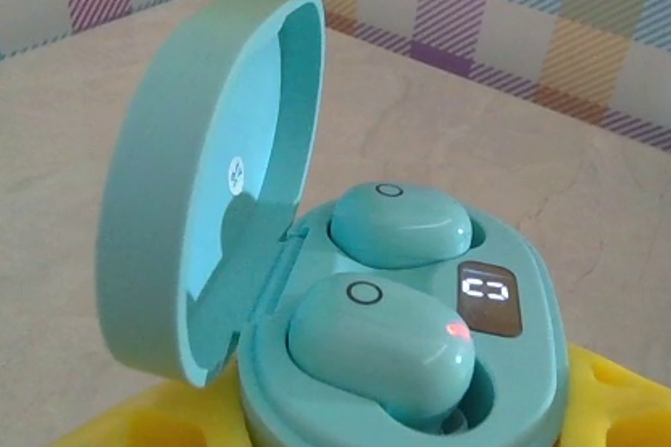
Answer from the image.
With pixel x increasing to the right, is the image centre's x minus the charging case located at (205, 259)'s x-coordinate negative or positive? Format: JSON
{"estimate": "positive"}
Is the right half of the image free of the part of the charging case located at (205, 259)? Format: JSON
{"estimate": "yes"}
